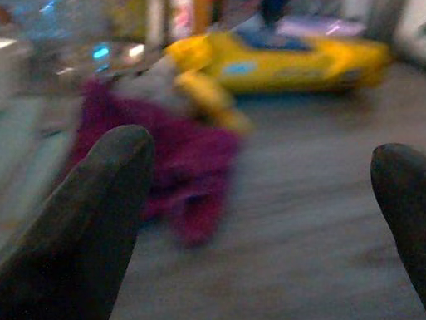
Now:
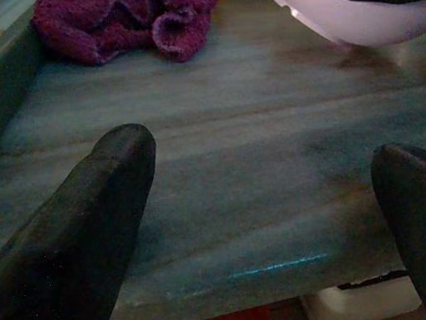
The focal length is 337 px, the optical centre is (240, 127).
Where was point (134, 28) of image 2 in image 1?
[152, 193]
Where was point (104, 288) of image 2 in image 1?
on the gripper
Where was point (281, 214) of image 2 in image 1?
out of view
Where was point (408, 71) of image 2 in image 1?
out of view
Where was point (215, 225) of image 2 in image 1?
out of view
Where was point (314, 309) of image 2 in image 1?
out of view
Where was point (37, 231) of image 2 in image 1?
on the gripper
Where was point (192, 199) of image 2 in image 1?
out of view
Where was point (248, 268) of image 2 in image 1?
out of view
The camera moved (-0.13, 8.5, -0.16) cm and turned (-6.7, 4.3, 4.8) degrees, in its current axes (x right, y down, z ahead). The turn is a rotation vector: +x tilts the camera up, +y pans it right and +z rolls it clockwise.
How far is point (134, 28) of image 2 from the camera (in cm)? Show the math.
Same point in image 1: (152, 193)
Lens distortion: small
Corrected for the turn = (152, 193) rotated by (6.7, -4.3, -4.8) degrees = (130, 162)
Parallax in y = 162 - 28 = 134 px
Pixels from centre = 162 - 127 = 35 px
Depth = (focal length * move down - pixels from centre * move ahead) / parallax = (337 * 8.5 - 35 * (-0.16)) / 134 = (2864.5 - (-5.6)) / 134 = 2870.1 / 134 = 21.4 cm
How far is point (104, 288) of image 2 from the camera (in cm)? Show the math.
Same point in image 1: it moves with the camera, so can't triangulate
Depth by eye ≈ 6.7 cm
